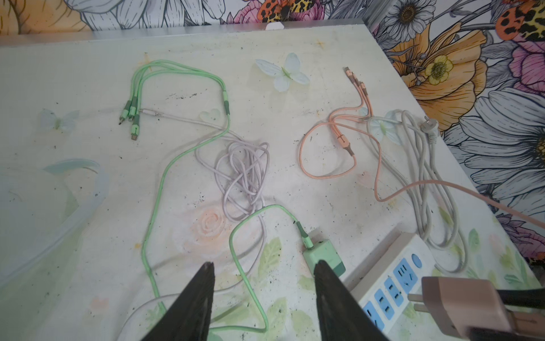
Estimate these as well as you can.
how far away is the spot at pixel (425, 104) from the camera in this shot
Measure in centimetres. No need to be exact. around 55 centimetres
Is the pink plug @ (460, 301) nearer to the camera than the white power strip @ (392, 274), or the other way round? the pink plug
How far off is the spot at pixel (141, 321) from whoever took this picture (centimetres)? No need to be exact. around 21 centimetres
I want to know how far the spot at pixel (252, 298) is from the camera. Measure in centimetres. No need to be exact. around 24 centimetres
